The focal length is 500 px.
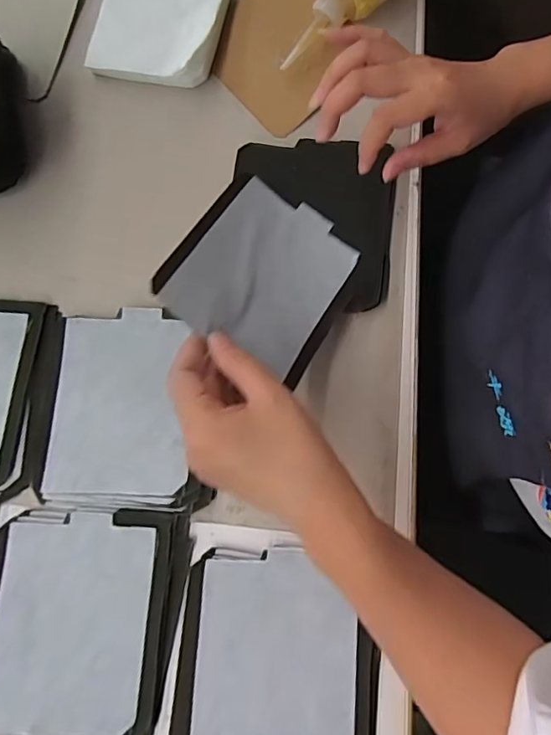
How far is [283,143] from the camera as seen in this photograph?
1.302ft

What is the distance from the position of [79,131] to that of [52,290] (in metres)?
0.136

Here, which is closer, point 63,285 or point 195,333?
point 195,333

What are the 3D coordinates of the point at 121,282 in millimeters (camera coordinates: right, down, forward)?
(-121, -77, 420)

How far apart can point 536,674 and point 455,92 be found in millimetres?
327

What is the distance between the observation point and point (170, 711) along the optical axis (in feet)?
1.448

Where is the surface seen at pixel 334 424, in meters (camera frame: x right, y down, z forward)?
(0.049, 0.032, 0.410)

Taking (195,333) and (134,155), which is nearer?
(195,333)

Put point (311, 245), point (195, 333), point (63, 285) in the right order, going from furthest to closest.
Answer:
1. point (63, 285)
2. point (311, 245)
3. point (195, 333)

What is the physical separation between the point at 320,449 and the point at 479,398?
0.366ft

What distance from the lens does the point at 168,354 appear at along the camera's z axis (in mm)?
423

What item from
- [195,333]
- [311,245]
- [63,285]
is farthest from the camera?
[63,285]

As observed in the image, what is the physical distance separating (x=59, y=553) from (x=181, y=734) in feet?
0.472

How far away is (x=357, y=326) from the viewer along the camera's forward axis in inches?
15.84

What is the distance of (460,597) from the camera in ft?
1.161

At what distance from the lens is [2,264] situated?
16.96 inches

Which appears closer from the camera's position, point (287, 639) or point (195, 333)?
point (195, 333)

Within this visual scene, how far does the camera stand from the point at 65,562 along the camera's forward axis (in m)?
0.445

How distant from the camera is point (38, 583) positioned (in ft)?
1.478

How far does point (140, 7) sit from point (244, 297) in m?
0.285

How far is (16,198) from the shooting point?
0.426m

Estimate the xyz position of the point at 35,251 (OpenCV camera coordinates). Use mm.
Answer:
(-193, -104, 427)
